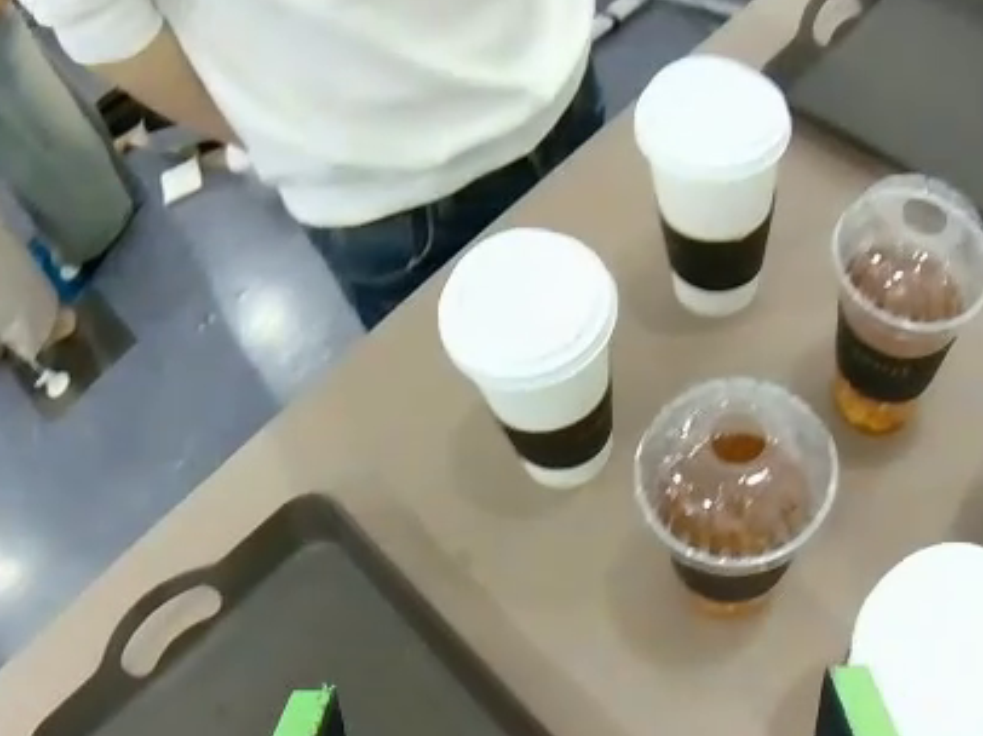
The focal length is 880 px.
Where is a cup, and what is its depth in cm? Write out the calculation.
Pixel: (531, 303)
Edges: (449, 354), (609, 360)
Apparent span = sqrt((609 - 449)^2 + (360 - 354)^2) = 160 px
Physical span: about 8.3 cm
Depth = focal length * physical span / apparent span = 880 * 8.3 / 160 = 45.7 cm
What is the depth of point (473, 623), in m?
0.534
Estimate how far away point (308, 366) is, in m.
1.799
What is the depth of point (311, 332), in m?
1.835
